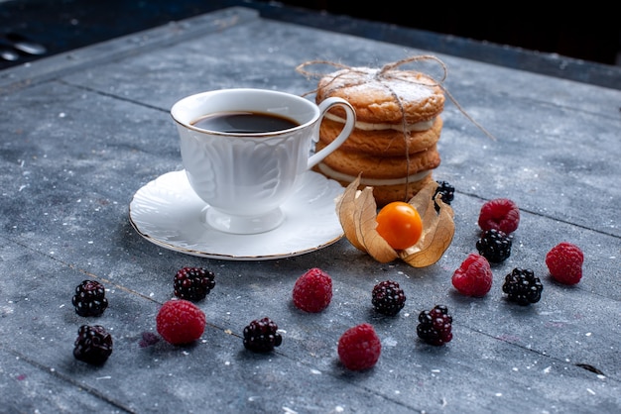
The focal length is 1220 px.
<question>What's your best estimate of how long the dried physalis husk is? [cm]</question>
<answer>7.3 centimetres</answer>
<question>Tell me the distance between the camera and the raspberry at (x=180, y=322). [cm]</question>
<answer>66.2 centimetres</answer>
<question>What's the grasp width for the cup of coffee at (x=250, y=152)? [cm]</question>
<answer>9.3 centimetres</answer>
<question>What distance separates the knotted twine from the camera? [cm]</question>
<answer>83.3 centimetres</answer>
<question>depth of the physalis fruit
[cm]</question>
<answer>75.3 centimetres</answer>
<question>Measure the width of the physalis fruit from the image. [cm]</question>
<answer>2.6 centimetres</answer>
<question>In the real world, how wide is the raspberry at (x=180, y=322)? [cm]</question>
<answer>2.5 centimetres</answer>
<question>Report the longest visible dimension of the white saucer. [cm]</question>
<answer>13.6 centimetres</answer>
